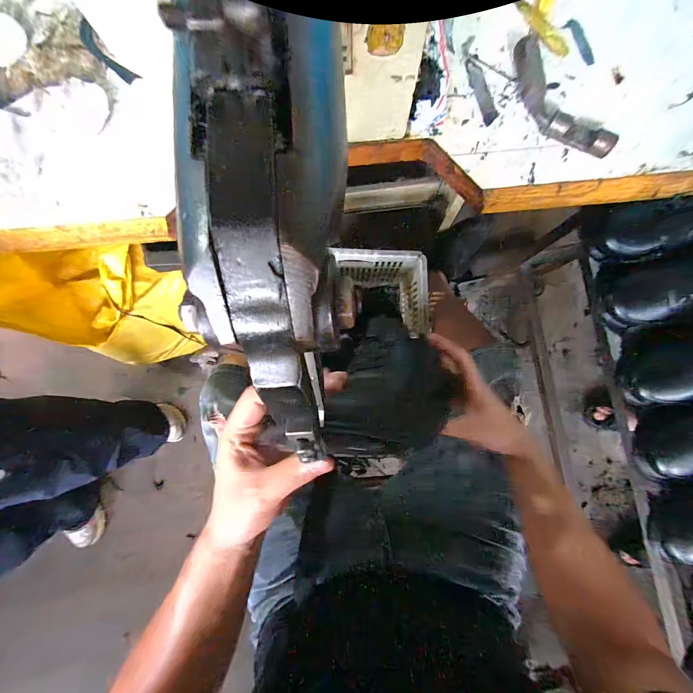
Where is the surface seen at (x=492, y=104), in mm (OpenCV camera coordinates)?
(176, -292, 368)

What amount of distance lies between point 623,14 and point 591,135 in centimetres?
18.9

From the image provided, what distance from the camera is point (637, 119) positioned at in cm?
36.4

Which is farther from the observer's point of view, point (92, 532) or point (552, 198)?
point (92, 532)

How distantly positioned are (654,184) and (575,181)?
0.11 metres

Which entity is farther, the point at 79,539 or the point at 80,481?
the point at 79,539

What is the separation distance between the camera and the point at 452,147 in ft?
1.19

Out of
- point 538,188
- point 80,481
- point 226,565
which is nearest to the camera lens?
point 226,565

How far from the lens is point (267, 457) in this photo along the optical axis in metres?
0.23

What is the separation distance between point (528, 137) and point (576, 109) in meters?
0.07

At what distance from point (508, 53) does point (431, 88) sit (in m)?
0.13

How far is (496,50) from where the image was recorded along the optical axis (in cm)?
37.4

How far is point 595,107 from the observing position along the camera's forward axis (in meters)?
0.37

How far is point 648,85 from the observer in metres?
0.37

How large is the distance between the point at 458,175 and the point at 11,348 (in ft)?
5.11

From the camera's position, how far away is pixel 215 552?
0.25m

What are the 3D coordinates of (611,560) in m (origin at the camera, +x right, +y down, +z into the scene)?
(0.287, 0.232, 0.331)

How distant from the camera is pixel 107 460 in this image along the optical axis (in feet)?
2.48

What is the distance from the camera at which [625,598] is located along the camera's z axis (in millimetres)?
314

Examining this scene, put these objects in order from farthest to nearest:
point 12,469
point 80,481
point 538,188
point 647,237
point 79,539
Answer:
point 79,539 > point 80,481 > point 12,469 > point 647,237 > point 538,188

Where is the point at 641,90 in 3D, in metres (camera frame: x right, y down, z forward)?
(0.352, -0.307, 0.365)

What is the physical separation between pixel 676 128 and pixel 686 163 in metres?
0.04
